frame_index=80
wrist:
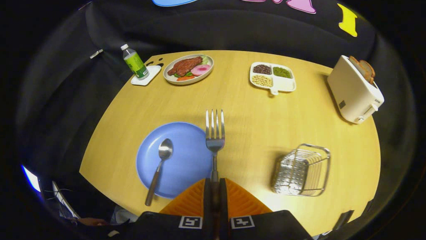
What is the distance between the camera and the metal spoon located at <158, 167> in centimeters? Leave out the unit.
29.3
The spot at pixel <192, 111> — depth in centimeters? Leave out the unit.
40.6
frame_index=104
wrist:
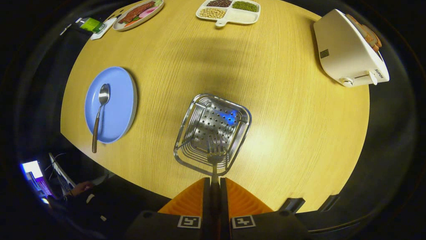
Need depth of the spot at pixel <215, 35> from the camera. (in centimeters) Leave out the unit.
25.6
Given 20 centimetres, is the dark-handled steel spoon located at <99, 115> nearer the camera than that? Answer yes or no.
no
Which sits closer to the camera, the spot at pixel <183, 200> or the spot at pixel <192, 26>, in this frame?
spot at pixel <183, 200>
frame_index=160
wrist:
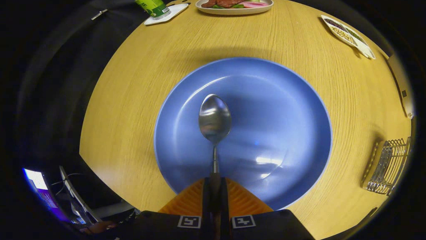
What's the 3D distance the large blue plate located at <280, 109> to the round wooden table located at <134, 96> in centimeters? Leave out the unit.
24.5
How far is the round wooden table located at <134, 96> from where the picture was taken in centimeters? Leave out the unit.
22.7
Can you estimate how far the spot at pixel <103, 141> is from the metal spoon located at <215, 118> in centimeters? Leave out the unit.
26.4
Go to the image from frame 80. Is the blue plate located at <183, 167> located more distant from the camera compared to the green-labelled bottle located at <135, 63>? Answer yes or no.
no
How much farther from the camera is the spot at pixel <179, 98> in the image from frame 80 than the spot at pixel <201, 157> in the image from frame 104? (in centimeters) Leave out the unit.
19.0
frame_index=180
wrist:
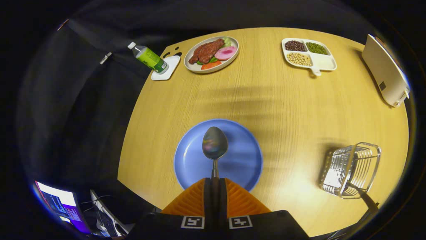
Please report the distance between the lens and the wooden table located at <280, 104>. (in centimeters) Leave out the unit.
29.0
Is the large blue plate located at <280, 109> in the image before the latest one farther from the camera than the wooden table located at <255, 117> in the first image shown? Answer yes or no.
no
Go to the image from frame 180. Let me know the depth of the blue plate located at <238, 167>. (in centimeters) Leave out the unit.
26.6
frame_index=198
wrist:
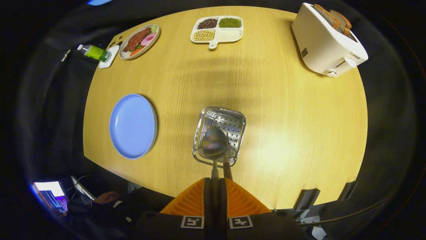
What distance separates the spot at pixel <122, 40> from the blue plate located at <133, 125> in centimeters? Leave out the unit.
58.2
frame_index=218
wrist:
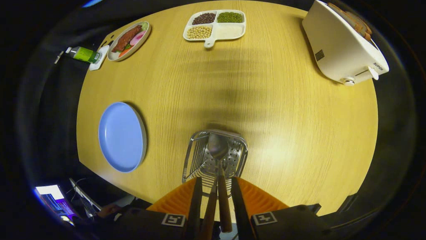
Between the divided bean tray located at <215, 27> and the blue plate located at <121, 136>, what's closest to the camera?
divided bean tray
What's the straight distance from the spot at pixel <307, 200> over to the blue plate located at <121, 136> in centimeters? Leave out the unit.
51.2
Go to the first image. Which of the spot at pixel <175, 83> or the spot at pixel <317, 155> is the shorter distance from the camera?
spot at pixel <317, 155>
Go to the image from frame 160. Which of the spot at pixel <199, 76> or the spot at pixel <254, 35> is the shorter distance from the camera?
spot at pixel <199, 76>
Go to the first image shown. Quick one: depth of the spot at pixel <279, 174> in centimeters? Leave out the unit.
25.3
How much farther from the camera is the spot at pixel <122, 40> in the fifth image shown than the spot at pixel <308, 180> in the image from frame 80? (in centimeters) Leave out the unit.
26.3
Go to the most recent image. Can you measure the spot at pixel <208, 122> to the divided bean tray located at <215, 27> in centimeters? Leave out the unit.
27.6
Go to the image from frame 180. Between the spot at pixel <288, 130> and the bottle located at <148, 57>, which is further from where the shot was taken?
bottle located at <148, 57>
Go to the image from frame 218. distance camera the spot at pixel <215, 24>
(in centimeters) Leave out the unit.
27.1
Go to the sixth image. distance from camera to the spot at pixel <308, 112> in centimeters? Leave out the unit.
21.8
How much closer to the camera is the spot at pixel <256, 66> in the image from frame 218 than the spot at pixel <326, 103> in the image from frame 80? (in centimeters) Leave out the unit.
7.6
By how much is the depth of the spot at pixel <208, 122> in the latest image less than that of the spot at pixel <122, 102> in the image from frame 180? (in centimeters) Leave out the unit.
50.7
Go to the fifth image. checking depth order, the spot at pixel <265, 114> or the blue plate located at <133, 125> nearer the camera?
spot at pixel <265, 114>
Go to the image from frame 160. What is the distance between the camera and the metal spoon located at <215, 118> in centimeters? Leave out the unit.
15.8
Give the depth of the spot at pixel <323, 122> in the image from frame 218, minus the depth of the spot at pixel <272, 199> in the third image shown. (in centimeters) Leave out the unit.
8.7
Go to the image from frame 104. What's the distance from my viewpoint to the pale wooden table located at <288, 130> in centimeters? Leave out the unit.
23.5
